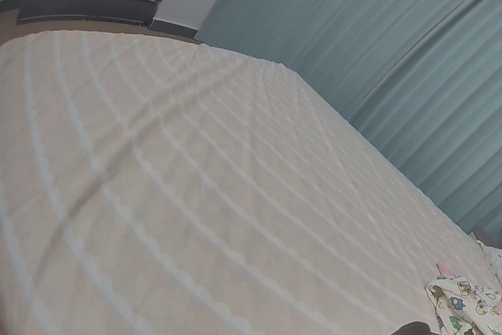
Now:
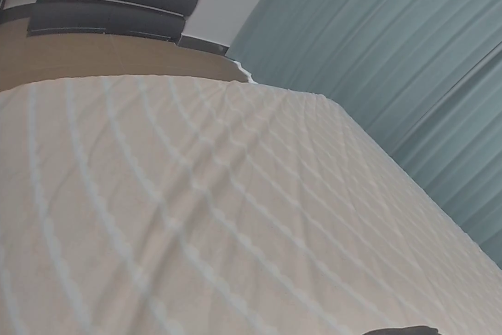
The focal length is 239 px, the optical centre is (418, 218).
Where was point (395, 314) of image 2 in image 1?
[322, 207]
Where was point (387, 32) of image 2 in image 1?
[344, 9]
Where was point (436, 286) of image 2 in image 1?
[371, 206]
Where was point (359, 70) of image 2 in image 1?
[318, 44]
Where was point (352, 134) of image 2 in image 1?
[307, 95]
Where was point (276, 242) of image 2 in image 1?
[227, 140]
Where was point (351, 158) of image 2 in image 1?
[303, 110]
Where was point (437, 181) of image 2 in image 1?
[392, 145]
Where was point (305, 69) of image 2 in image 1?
[269, 45]
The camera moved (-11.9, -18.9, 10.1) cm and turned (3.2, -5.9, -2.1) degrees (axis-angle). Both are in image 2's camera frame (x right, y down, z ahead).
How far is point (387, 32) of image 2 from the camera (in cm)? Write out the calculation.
In image 1: (344, 9)
Lens distortion: too large to triangulate
Depth ≈ 131.2 cm
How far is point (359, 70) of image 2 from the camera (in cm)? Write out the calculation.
In image 1: (318, 44)
Lens distortion: too large to triangulate
Depth ≈ 141.8 cm
